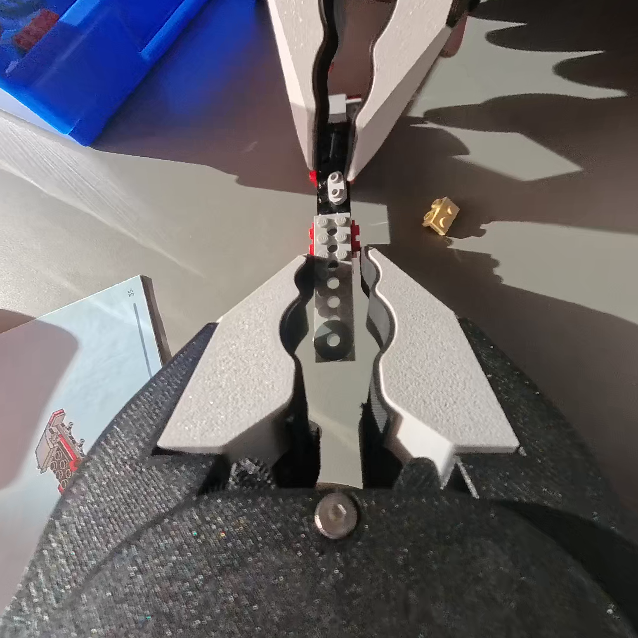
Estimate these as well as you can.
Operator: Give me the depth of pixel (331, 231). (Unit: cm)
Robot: 14.4 cm
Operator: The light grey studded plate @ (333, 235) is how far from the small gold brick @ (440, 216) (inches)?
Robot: 2.1 in
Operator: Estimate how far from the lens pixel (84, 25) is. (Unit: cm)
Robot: 15.0 cm
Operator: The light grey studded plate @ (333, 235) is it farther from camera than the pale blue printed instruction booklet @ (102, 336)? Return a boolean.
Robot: false
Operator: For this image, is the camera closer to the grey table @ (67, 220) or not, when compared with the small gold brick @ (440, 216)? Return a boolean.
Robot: false
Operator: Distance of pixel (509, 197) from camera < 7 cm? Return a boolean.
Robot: false
